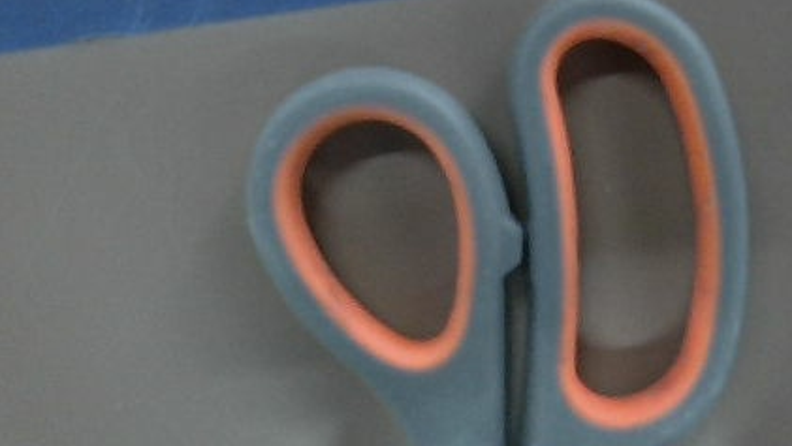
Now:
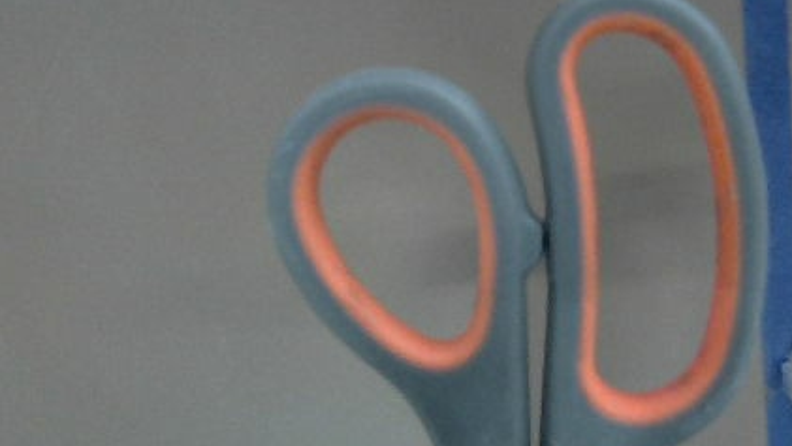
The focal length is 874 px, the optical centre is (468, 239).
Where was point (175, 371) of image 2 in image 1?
out of view
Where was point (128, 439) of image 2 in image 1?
out of view
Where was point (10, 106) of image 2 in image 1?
[26, 203]
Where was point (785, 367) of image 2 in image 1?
out of view
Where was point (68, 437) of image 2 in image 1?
out of view
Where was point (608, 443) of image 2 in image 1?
moved
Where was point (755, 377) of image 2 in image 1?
out of view
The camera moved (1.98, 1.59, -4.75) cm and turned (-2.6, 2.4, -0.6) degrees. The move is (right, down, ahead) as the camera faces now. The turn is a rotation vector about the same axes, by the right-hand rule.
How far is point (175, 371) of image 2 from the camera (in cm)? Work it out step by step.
Match in image 1: out of view, so can't triangulate
Depth by eye ≈ 20.3 cm
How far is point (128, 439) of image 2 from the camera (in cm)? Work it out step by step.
Match in image 1: out of view, so can't triangulate
Depth by eye ≈ 20.7 cm
